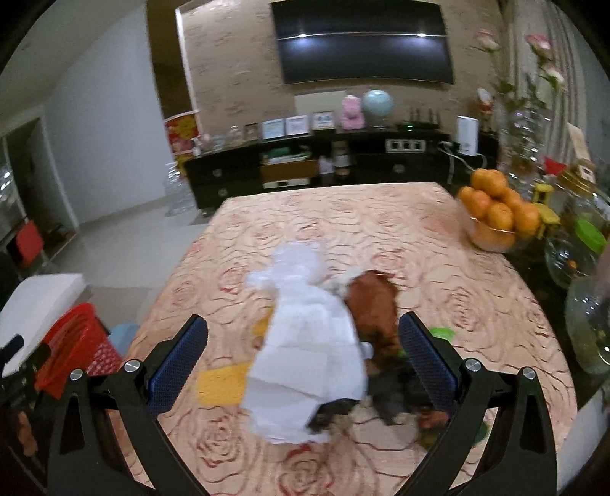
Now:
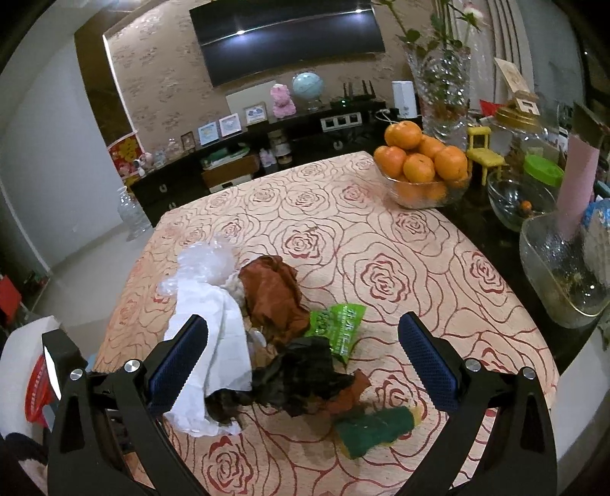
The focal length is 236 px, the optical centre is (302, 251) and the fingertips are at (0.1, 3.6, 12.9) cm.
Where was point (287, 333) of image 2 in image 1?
[392, 347]
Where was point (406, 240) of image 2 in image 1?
[479, 278]
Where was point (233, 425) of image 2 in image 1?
[323, 433]
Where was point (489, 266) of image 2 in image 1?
[541, 313]
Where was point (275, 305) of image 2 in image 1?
[387, 320]
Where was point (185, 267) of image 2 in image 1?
[282, 263]
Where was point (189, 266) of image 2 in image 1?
[286, 263]
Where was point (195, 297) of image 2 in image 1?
[300, 297]
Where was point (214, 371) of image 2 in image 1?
[332, 378]
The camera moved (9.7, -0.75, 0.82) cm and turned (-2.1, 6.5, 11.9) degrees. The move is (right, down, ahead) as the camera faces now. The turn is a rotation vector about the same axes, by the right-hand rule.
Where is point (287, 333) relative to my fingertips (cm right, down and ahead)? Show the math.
In image 1: (392, 347)
Lens distortion: too large to triangulate
Estimated depth ≈ 21.8 cm
Right of the camera ≈ -1.5 cm
Down from the camera ≈ 7.9 cm
Offset = (right, down, depth) - fingertips = (-1.5, 7.9, 21.8) - (0.1, 3.6, 12.9) = (-1.6, 4.3, 8.9) cm
Would closing now pinch that exact spot? no
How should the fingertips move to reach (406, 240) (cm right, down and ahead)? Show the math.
In image 1: (479, 278)
Lens distortion: too large to triangulate
Estimated depth ≈ 31.5 cm
Right of the camera ≈ 14.8 cm
Down from the camera ≈ -1.6 cm
Offset = (right, down, depth) - fingertips = (14.8, -1.6, 31.5) - (0.1, 3.6, 12.9) = (14.7, -5.2, 18.6) cm
Would closing now pinch that exact spot? no
